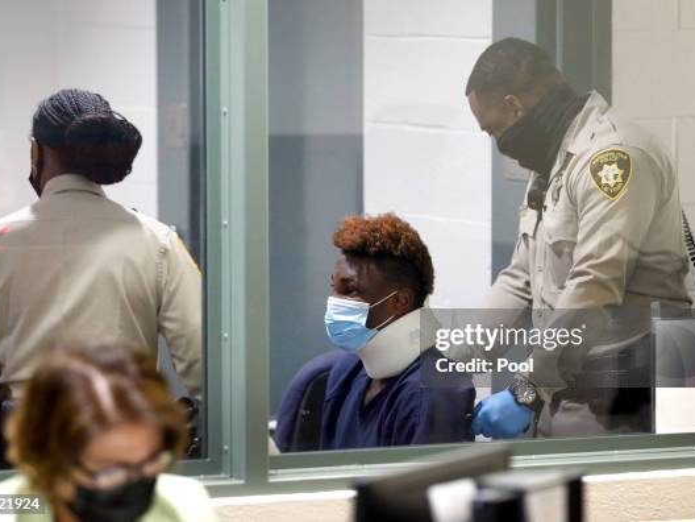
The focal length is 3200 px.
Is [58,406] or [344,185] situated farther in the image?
[344,185]

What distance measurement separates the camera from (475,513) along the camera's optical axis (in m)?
4.59

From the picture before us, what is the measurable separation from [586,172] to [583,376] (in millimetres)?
744

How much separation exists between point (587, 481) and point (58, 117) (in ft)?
7.91

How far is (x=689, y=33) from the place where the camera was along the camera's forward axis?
11.3m

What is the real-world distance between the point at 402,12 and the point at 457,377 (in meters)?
1.29

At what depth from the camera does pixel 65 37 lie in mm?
9789

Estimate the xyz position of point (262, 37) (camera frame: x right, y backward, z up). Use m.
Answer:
(-0.27, -10.35, 0.72)

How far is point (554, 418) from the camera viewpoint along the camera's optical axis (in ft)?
36.9

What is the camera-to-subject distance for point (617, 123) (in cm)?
1116

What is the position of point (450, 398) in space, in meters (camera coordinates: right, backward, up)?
(0.35, -10.93, -0.47)

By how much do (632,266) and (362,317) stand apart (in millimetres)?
1117

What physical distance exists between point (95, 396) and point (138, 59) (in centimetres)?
454

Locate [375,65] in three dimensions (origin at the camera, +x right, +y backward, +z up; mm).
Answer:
(93, -10508, 642)

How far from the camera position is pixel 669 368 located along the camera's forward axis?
451 inches

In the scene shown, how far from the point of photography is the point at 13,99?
9.74m

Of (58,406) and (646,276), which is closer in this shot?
(58,406)

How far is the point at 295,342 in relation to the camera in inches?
417

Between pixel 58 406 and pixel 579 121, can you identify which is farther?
pixel 579 121

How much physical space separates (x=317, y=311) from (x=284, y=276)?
0.19 metres

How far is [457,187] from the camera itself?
10.7m
